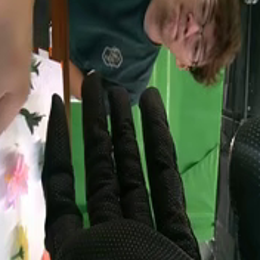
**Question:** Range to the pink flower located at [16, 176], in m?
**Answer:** Estimated at 0.242 meters.

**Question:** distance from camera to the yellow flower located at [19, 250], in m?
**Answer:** Roughly 0.249 meters.

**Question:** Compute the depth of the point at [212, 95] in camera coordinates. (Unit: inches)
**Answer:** Looks like 57.2 inches.

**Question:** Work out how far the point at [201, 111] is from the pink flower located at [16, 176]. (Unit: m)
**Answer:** Straight line: 1.450 meters.

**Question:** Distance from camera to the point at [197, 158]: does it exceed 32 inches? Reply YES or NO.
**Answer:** YES.

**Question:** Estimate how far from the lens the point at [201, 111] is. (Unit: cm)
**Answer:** Close to 145.6 centimeters.

